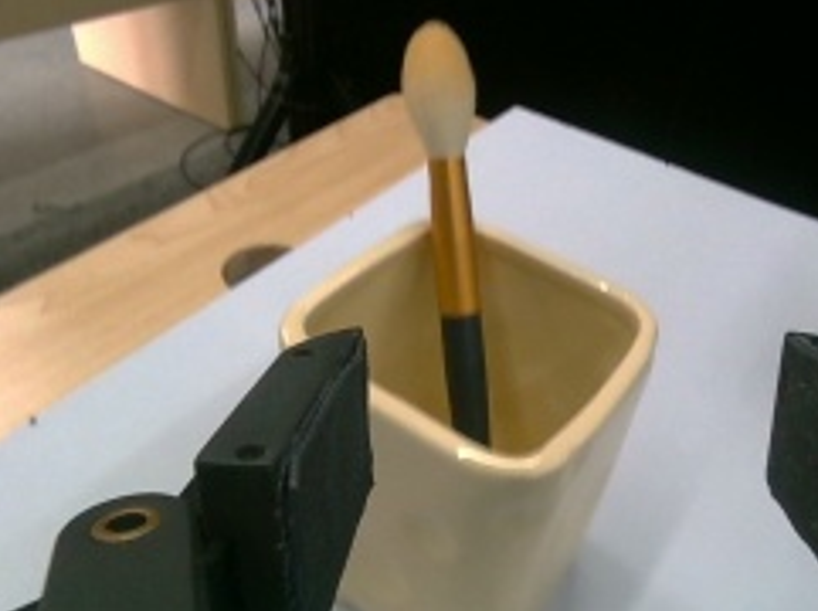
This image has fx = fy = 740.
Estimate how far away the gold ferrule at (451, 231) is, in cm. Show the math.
Actual size ≈ 4.6 cm
Endpoints: (443, 159), (462, 314)
Size in the image = √((462 - 443)² + (314 - 159)²) = 156 px
Depth = focal length · actual size / size in the image = 740 · 4.6 / 156 = 21.8 cm
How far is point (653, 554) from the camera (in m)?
0.281
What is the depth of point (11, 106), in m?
1.736
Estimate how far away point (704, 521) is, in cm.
29.6
